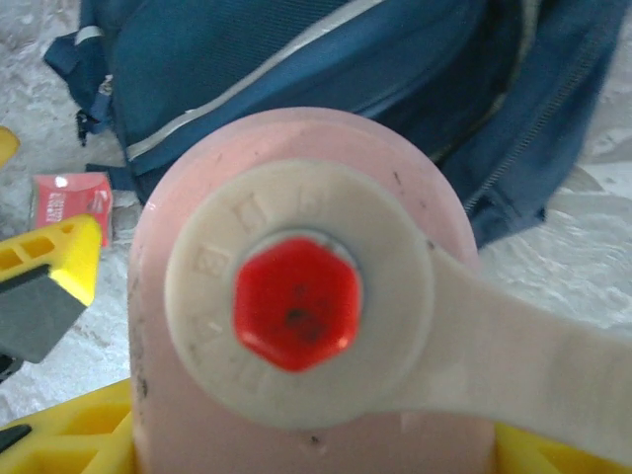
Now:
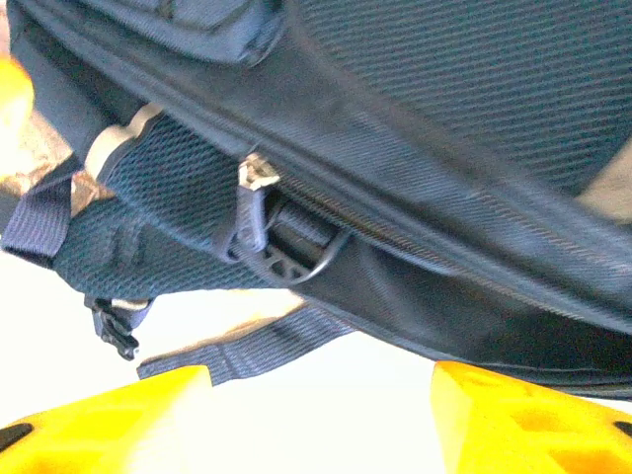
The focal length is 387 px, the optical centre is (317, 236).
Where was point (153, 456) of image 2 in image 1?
on the gripper
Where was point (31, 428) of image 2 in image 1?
on the gripper
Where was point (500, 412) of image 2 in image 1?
on the gripper
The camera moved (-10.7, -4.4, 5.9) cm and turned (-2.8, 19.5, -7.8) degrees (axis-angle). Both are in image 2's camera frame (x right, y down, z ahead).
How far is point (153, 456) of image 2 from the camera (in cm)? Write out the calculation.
Match in image 1: it moves with the camera, so can't triangulate
Depth by eye ≈ 6.4 cm
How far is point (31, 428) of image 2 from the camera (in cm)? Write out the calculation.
Match in image 1: it moves with the camera, so can't triangulate
Depth by eye ≈ 6.4 cm
